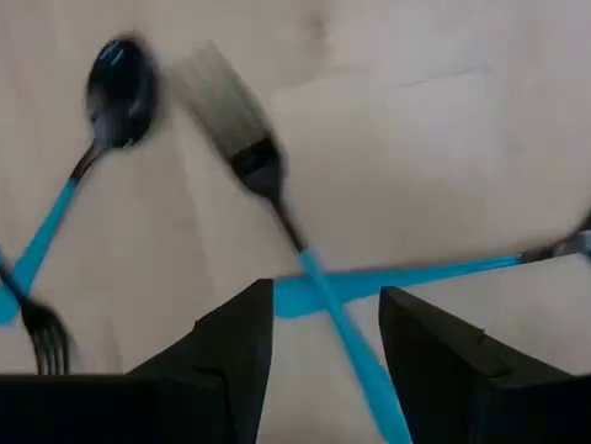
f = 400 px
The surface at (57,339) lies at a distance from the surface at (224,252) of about 106 mm.
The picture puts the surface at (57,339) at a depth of 208 mm.
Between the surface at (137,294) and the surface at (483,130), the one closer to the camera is the surface at (483,130).
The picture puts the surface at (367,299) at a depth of 185 mm.
